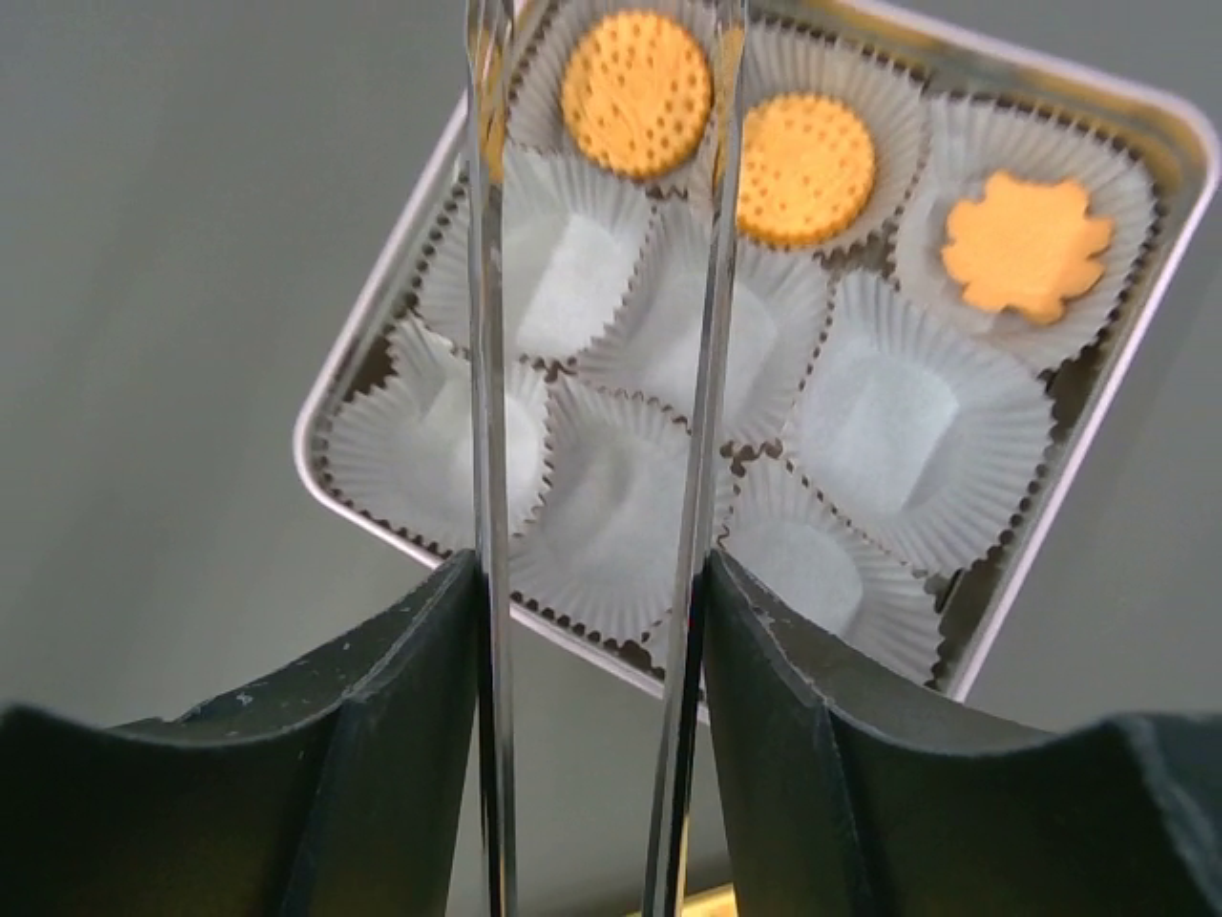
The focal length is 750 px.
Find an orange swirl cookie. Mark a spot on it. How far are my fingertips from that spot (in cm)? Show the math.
Where the fingertips would meet: at (592, 566), depth: about 14.9 cm
Orange swirl cookie: at (638, 85), depth: about 23.5 cm
Ahead = object depth - fingertip depth = 23.5 - 14.9 = 8.6 cm
Right of the fingertips: about 1.3 cm
Down from the fingertips: about -14.0 cm
Total distance = sqrt(ahead^2 + right^2 + down^2) = sqrt(8.6^2 + 1.3^2 + (-14.0)^2) = 16.5 cm
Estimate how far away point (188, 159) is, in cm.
28.1
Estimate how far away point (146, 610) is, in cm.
26.4
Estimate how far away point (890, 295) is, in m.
0.207
